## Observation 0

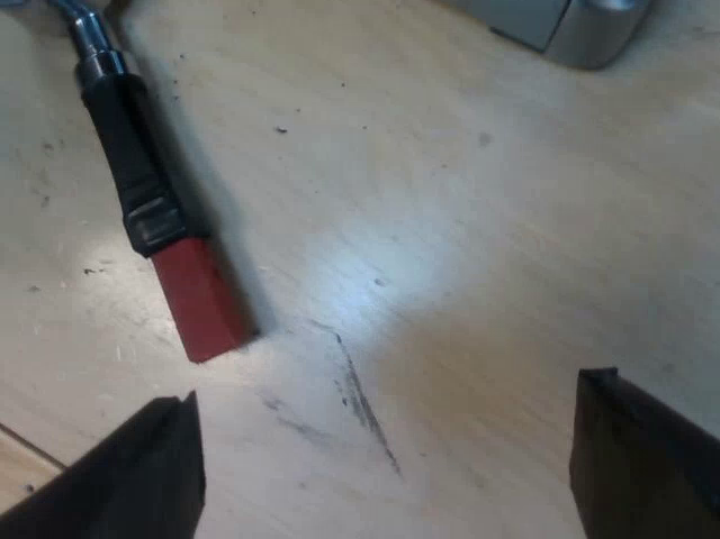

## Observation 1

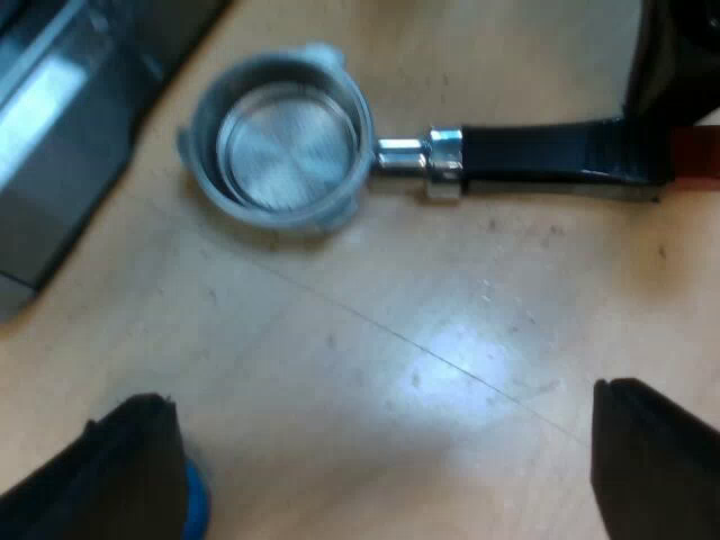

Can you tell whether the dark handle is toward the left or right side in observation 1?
Right.
